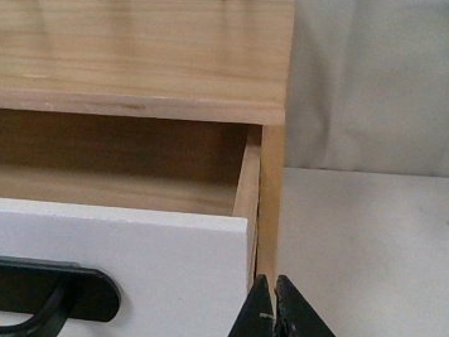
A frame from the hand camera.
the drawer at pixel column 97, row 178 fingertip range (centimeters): 27
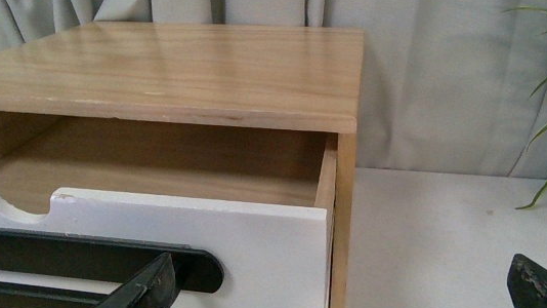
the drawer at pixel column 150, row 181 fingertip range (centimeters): 29
